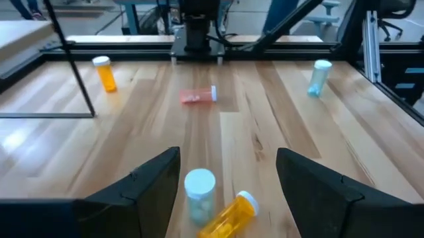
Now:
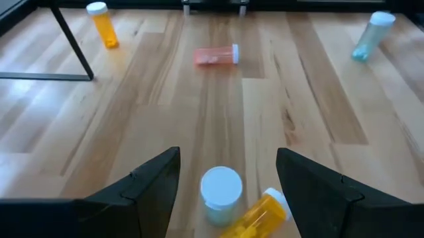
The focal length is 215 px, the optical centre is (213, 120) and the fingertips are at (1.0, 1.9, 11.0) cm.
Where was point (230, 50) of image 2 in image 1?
[209, 91]
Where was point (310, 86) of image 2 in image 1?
[275, 117]
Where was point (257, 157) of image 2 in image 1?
[232, 171]
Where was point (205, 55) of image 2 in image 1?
[190, 95]
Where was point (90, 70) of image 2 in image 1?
[93, 109]
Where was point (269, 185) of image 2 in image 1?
[242, 189]
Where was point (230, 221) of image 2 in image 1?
[210, 219]
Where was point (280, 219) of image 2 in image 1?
[249, 215]
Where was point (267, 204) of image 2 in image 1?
[238, 203]
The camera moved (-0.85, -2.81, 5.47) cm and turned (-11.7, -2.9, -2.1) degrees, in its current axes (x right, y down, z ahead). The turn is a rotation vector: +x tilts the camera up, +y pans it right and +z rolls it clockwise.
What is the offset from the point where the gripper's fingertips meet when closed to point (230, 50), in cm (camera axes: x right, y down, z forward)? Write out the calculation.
Same point in image 1: (209, 91)
Lens distortion: small
Without the rotation = (209, 91) rotated by (11.7, 2.9, 2.1) degrees = (222, 44)
Disparity in x = 222 - 230 = -8 px, too small to triangulate
Depth: about 30.6 cm
Right of the camera = (x - centre x) * depth / focal length = (230 - 213) * 30.6 / 215 = 2.4 cm
Down from the camera = (y - centre y) * depth / focal length = (50 - 120) * 30.6 / 215 = -10.0 cm
Offset = (right, down, depth) - fingertips = (2.4, -10.0, 30.6) - (1.0, 1.9, 11.0) = (1.4, -11.9, 19.6) cm
If I closed now, would that point be between the fingertips? no
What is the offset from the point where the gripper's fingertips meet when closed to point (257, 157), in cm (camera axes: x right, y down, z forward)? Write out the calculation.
Same point in image 1: (232, 171)
Lens distortion: small
Without the rotation = (232, 171) rotated by (11.7, 2.9, 2.1) degrees = (241, 127)
Disparity in y = 127 - 157 = -30 px
Pixels from centre = 127 - 120 = 7 px
Depth = (focal length * move down - pixels from centre * move ahead) / disparity = (215 * (-2.81) - 7 * 5.47) / (-30) = (-604.15 - 38.29) / (-30) = -642.44 / (-30) = 21.4 cm
Right of the camera = (x - centre x) * depth / focal length = (257 - 213) * 21.4 / 215 = 4.4 cm
Down from the camera = (y - centre y) * depth / focal length = (157 - 120) * 21.4 / 215 = 3.7 cm
Offset = (right, down, depth) - fingertips = (4.4, 3.7, 21.4) - (1.0, 1.9, 11.0) = (3.4, 1.8, 10.4) cm
If I closed now, would that point be between the fingertips? no
